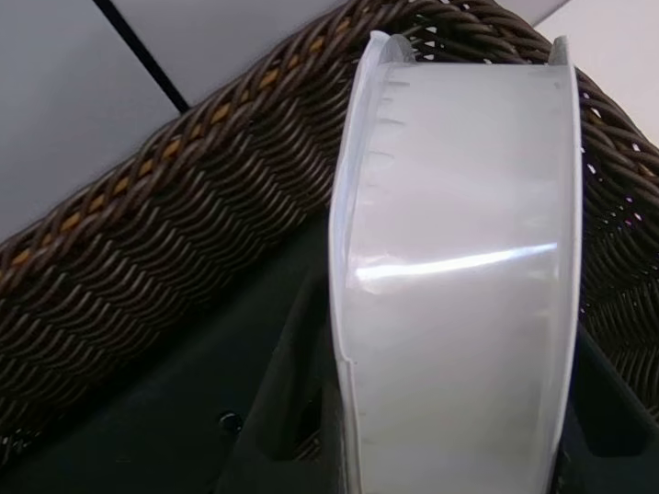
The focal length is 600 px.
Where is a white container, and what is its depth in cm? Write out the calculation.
Pixel: (456, 197)
Edge pixels: (331, 294), (577, 303)
Span in pixels = √((577 − 331)² + (303 − 294)²) = 246 px
Real span ≈ 5.0 cm
Depth = focal length × real span ÷ span in pixels = 600 × 5.0 ÷ 246 = 12.2 cm
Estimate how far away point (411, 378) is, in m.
0.127
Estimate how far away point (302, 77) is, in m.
0.211
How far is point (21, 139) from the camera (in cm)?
17.7
